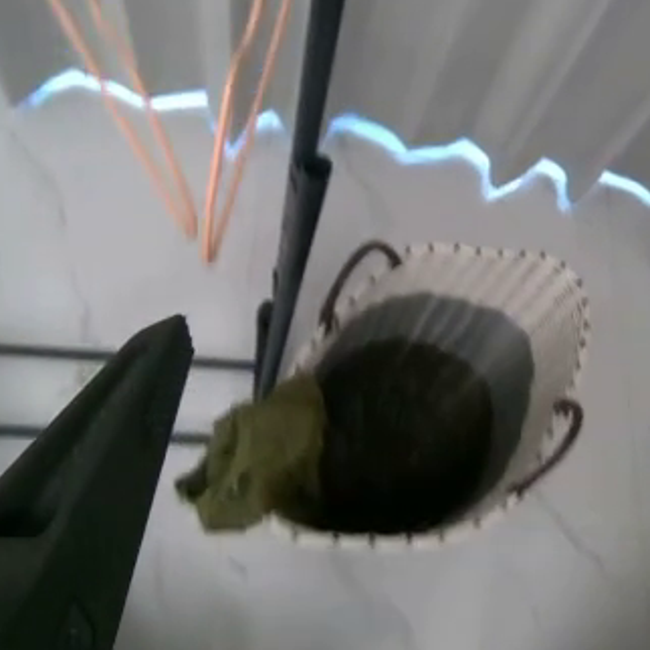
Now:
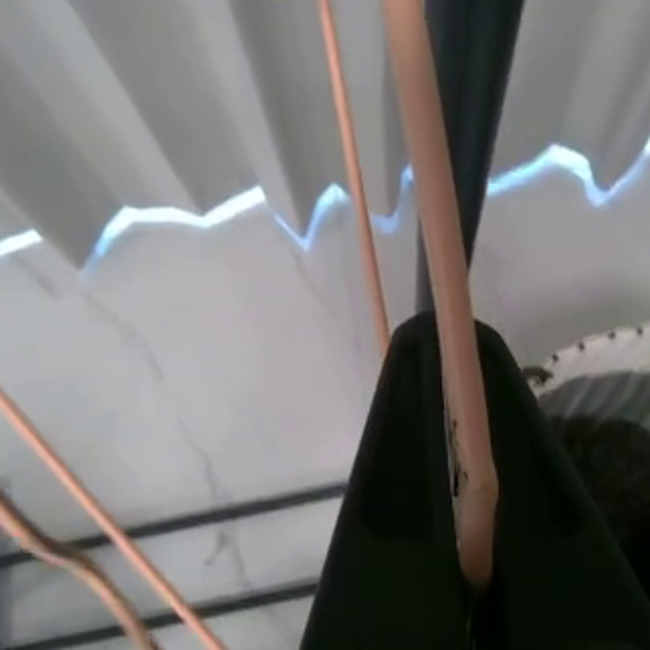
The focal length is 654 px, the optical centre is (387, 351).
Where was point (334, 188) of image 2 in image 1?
[270, 115]
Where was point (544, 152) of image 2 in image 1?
[455, 141]
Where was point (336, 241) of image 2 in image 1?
[261, 161]
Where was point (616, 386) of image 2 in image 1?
[456, 313]
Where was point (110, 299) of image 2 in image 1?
[33, 144]
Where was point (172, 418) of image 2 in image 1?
[63, 262]
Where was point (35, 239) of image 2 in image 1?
out of view
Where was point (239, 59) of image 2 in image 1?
out of view
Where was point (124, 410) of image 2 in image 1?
[18, 243]
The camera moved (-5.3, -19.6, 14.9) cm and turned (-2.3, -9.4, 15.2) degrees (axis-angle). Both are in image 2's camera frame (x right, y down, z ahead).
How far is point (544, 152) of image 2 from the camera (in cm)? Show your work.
Same point in image 1: (455, 141)
Lens distortion: small
Corrected for the turn = (455, 141) rotated by (2.3, 9.4, -15.2) degrees = (503, 81)
Parallax in y = 81 - 152 = -71 px
Pixels from centre = 81 - 351 = -270 px
Depth = (focal length * move down - pixels from centre * move ahead) / parallax = (654 * (-19.6) - (-270) * 14.9) / (-71) = (-12818.4 - (-4023)) / (-71) = -8795.4 / (-71) = 123.9 cm
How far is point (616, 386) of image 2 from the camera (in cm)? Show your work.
Same point in image 1: (456, 313)
Lens distortion: small
Corrected for the turn = (456, 313) rotated by (2.3, 9.4, -15.2) degrees = (550, 253)
Parallax in y = 253 - 386 = -133 px
Pixels from centre = 253 - 351 = -98 px
Depth = (focal length * move down - pixels from centre * move ahead) / parallax = (654 * (-19.6) - (-98) * 14.9) / (-133) = (-12818.4 - (-1460.2)) / (-133) = -11358.2 / (-133) = 85.4 cm
